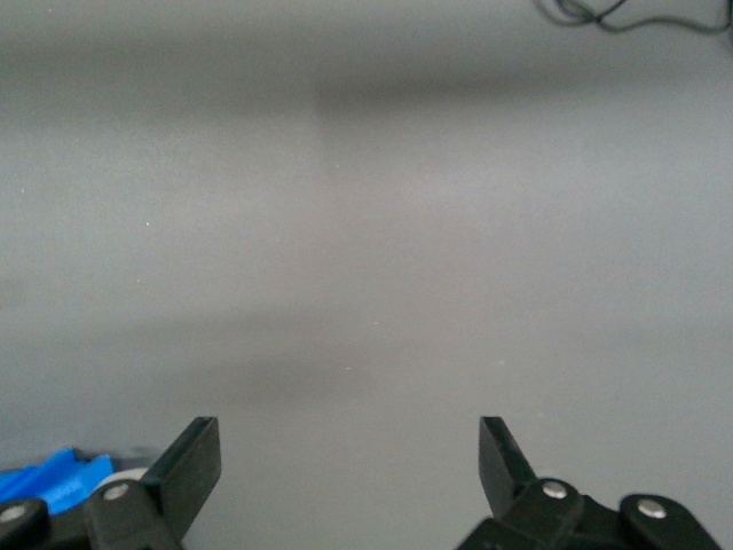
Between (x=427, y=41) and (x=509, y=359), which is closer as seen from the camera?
(x=427, y=41)

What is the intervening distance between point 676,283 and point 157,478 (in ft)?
1.942

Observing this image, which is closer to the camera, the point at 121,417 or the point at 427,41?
the point at 427,41

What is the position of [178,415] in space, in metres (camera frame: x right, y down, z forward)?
(-0.241, 0.174, 0.554)

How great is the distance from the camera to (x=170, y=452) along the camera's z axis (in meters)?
0.127

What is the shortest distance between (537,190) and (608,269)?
0.423 ft

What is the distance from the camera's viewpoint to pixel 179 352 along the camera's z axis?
1.777 feet

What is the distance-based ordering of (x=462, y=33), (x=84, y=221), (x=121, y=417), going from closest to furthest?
(x=462, y=33), (x=84, y=221), (x=121, y=417)

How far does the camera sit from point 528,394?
54.9cm

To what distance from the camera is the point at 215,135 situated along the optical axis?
501mm

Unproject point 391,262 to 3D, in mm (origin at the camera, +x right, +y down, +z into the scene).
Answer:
(25, -16, 523)

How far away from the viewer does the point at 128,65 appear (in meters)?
0.489

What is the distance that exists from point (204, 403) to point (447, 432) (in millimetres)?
307

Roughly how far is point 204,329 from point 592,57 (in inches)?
21.46

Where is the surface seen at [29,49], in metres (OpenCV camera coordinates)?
(-0.376, -0.251, 0.487)

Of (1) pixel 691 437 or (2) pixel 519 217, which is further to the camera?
(1) pixel 691 437

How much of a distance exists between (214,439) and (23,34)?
0.568 metres

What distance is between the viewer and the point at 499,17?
48.1 centimetres

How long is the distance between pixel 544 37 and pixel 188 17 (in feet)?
1.285

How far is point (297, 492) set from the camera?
1.875 ft

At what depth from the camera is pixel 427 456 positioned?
563mm

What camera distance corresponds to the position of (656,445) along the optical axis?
0.559 meters

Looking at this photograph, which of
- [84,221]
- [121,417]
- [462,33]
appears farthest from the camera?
[121,417]
